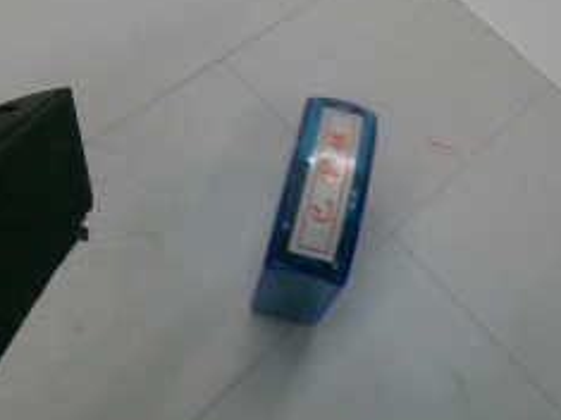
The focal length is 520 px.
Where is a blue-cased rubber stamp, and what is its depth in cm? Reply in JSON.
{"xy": [316, 227], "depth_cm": 11.7}
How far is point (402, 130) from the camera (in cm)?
19.7
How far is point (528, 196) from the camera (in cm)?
19.1
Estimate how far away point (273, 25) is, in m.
0.211
